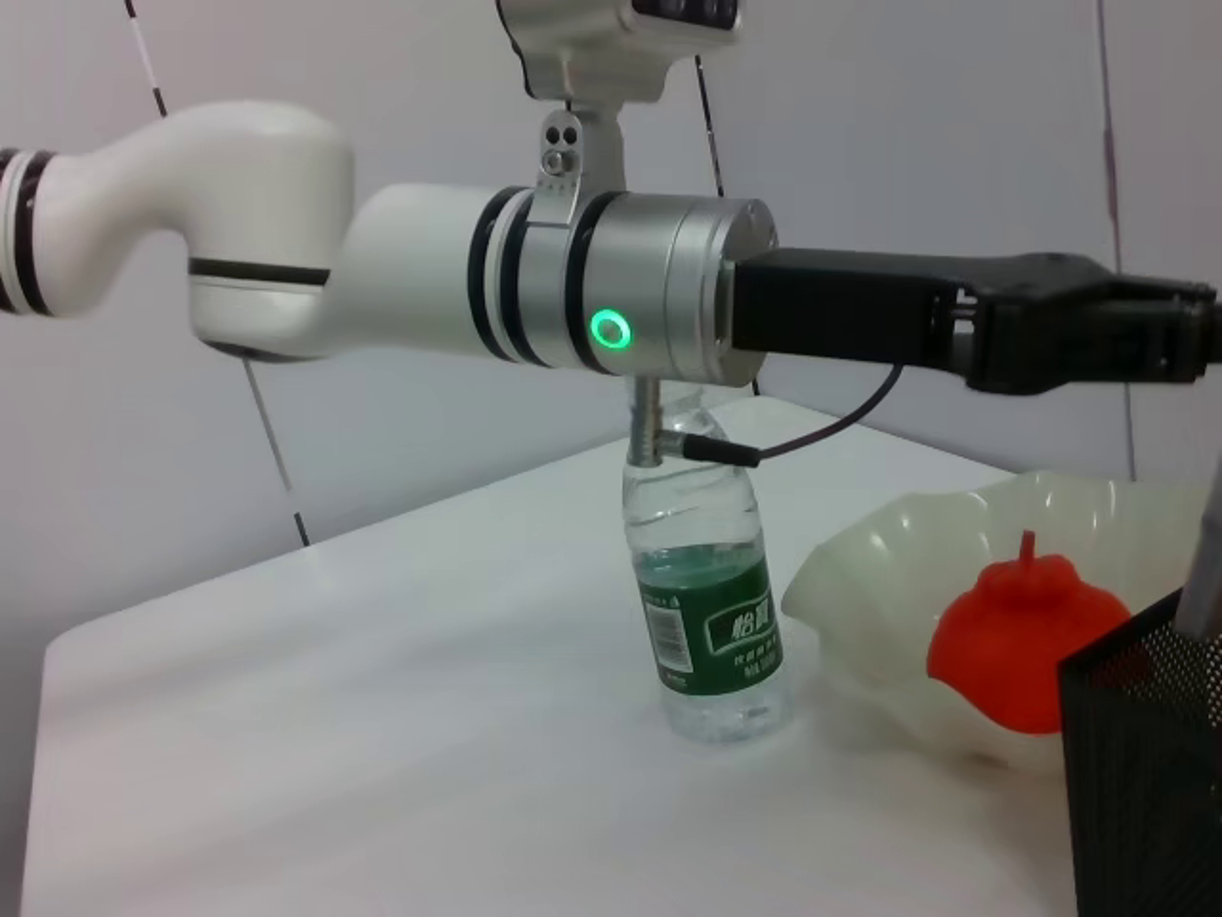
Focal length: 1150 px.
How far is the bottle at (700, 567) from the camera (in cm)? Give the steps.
Actual span ≈ 13.1 cm
Endpoints: (679, 458), (735, 739)
Apparent span = √((735 - 679)² + (739 - 458)²) = 287 px
Distance = focal length · actual span / apparent span = 1150 · 13.1 / 287 = 52.5 cm
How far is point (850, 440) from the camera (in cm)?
86.8
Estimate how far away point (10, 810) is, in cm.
86.4
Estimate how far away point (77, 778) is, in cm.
62.3
